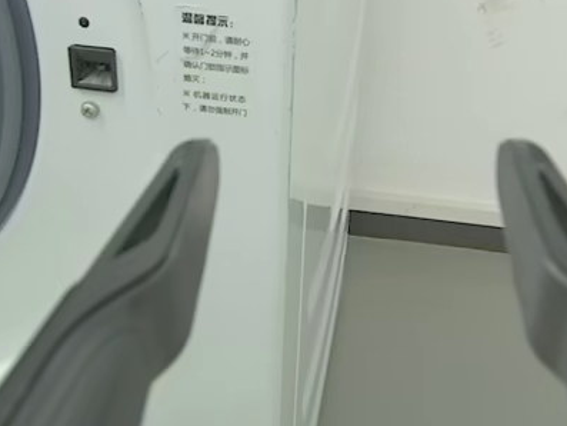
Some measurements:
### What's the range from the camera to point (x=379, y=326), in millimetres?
Approximately 915 mm.

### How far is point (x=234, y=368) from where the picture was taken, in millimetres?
Approximately 409 mm.

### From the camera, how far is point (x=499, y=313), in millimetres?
Approximately 928 mm.

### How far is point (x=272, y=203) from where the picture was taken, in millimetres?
Approximately 346 mm.

